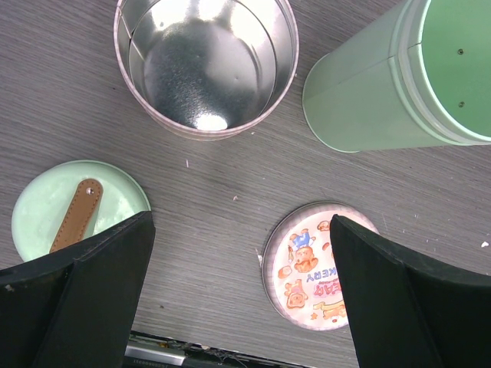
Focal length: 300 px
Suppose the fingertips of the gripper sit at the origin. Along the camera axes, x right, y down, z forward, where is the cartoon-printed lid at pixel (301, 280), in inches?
[2.3, 3.0, 5.9]
